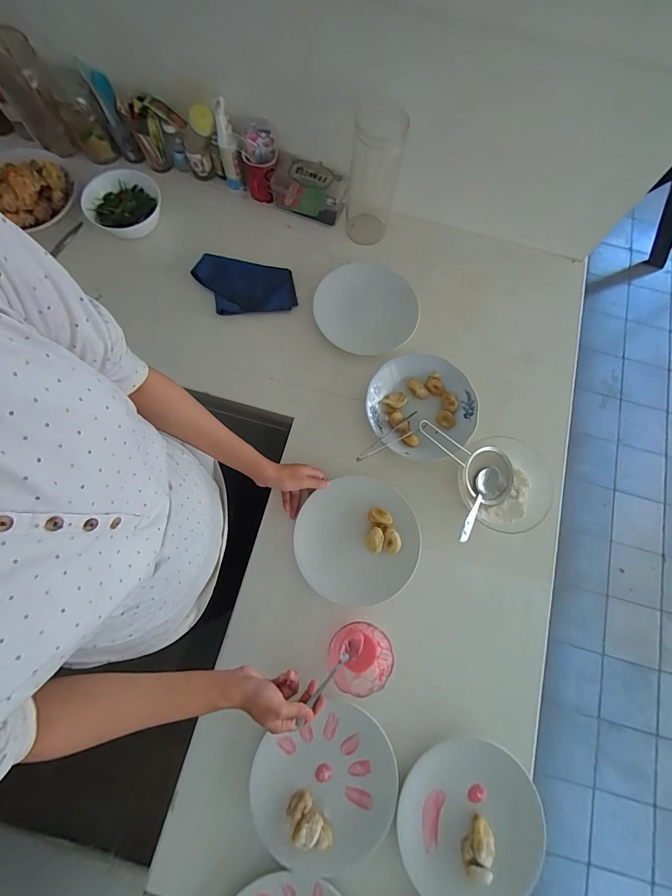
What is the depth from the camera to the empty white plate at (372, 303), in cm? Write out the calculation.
Opposite edges: (312, 309), (419, 309)
Physical size parallel to the image plane ≈ 20.6 cm
Size in pixels = 419 - 312 = 107 px
Focal length ≈ 360 px
Depth = focal length · physical size / size in pixels = 360 · 20.6 / 107 = 69.3 cm
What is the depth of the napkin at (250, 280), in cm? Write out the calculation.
Opposite edges: (191, 274), (296, 295)
Physical size parallel to the image plane ≈ 20.9 cm
Size in pixels = √((296 - 191)² + (295 - 274)²) = 107 px
Depth = focal length · physical size / size in pixels = 360 · 20.9 / 107 = 70.3 cm
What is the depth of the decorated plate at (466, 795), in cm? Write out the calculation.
Opposite edges: (470, 737), (470, 895)
Physical size parallel to the image plane ≈ 22.0 cm
Size in pixels = 895 - 737 = 158 px
Depth = focal length · physical size / size in pixels = 360 · 22.0 / 158 = 50.1 cm
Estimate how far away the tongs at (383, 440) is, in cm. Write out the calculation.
Opposite edges: (357, 462), (417, 411)
Physical size parallel to the image plane ≈ 13.4 cm
Size in pixels = √((417 - 357)² + (462 - 411)²) = 79 px
Depth = focal length · physical size / size in pixels = 360 · 13.4 / 79 = 61.1 cm
